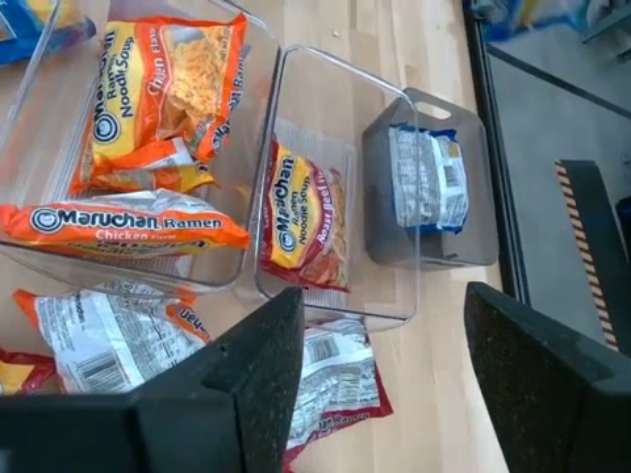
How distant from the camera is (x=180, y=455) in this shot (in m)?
0.044

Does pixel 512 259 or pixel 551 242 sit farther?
pixel 551 242

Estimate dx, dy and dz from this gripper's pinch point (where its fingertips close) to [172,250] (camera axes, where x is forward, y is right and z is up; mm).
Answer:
(190, -114, 9)

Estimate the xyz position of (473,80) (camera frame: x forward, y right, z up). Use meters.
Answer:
(0.677, 0.258, 0.253)

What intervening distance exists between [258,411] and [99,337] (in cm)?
26.6

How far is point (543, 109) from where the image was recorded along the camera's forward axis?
7.930 ft

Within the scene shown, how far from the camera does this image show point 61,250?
0.850 feet

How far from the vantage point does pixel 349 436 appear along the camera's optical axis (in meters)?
0.428

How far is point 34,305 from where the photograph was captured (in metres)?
0.295

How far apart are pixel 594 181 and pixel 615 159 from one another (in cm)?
40.7

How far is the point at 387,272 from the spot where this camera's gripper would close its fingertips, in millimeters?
398

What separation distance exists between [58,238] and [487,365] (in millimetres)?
242

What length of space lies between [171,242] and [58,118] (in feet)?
0.591

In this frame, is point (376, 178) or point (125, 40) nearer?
point (125, 40)

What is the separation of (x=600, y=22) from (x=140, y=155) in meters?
3.574

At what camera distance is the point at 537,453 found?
0.239 ft

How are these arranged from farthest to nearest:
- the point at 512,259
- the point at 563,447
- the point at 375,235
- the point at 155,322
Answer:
the point at 512,259 > the point at 375,235 > the point at 155,322 > the point at 563,447

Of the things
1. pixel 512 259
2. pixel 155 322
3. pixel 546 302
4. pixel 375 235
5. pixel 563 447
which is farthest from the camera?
pixel 546 302

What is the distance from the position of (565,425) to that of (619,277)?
2932 mm

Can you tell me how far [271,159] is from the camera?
1.275 ft

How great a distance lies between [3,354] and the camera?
0.290m

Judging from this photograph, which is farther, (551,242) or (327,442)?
(551,242)

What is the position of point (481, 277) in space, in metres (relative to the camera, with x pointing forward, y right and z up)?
(0.578, 0.230, -0.057)

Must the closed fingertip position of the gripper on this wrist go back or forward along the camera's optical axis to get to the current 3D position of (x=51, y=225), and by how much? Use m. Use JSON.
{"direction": "forward", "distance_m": 0.139}

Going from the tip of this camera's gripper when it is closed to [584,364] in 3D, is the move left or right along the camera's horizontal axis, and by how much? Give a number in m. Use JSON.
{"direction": "right", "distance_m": 0.023}

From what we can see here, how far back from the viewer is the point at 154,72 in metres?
0.325

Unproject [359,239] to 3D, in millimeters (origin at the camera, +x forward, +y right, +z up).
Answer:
(492, 51, -4)
